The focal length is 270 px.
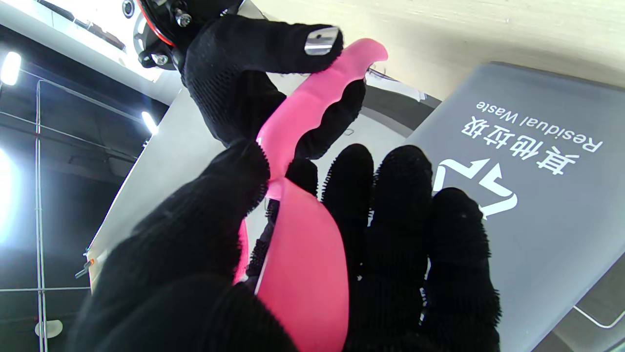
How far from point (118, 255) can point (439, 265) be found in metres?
0.10

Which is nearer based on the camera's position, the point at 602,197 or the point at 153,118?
the point at 602,197

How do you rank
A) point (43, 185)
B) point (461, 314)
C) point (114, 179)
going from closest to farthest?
point (461, 314) → point (43, 185) → point (114, 179)

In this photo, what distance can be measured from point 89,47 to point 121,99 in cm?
92.6

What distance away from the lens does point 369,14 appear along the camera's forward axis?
1.252 feet

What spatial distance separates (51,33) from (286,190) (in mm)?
6299

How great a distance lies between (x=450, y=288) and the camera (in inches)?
3.87

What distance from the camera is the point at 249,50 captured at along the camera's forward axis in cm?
13.3

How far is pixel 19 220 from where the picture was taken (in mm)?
2586

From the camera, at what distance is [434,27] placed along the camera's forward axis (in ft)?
1.01

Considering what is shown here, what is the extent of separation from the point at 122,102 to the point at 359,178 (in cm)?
611.8

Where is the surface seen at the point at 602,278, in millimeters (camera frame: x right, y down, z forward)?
(400, 128, 351)

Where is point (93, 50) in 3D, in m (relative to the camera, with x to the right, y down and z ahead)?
(-3.710, -2.326, 4.621)

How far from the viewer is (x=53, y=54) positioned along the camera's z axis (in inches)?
177.59

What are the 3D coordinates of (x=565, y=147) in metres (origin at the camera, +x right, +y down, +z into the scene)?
(0.212, -0.029, 0.214)

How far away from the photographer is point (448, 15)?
10.82 inches

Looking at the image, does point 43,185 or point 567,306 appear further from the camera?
point 43,185

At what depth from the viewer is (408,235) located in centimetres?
10.5

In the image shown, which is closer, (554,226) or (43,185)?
(554,226)

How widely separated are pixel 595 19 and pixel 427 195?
203 mm

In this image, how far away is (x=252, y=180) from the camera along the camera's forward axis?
8.8 centimetres

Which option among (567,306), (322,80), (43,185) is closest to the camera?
(322,80)

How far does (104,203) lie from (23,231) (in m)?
0.99
